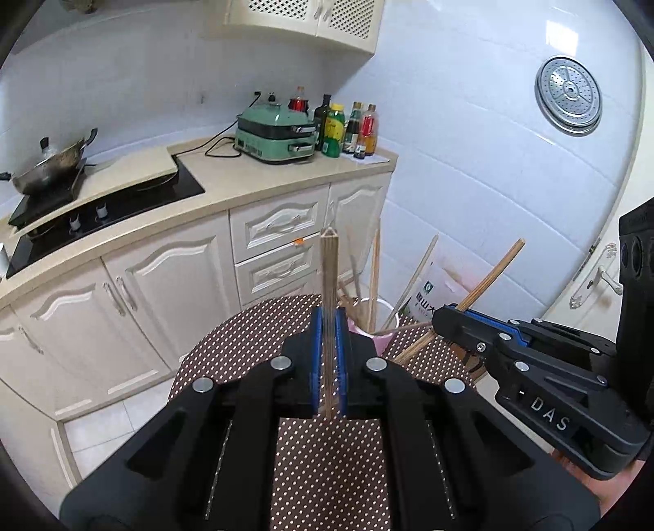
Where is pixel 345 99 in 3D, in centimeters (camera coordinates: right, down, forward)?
(9.3, -81.7, 117.9)

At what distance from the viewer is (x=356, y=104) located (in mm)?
985

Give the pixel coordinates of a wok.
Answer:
[49,163]

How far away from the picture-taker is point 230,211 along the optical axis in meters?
0.687

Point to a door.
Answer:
[601, 282]

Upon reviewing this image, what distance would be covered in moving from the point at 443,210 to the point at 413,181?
0.198m

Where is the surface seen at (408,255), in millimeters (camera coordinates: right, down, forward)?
(413, 19, 1259)

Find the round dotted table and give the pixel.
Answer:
(327, 470)

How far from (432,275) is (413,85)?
0.844m

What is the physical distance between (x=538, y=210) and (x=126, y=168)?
4.781 feet

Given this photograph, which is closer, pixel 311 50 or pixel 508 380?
pixel 508 380

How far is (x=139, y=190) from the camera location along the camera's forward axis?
608 mm

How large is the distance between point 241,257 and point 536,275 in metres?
1.148

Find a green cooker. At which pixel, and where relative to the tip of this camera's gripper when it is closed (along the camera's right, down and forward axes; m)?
[274, 131], offset (-0.187, -0.456, 0.667)

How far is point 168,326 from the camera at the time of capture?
0.728 metres

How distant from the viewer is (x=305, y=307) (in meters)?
0.510

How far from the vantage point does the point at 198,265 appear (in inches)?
27.69

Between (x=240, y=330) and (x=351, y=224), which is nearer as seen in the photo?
(x=240, y=330)

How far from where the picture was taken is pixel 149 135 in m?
0.792

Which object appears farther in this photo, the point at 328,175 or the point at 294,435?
the point at 328,175

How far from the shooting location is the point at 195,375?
0.348 m

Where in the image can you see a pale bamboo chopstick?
(328, 278)

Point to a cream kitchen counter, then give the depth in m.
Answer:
[254, 184], 0.736 m
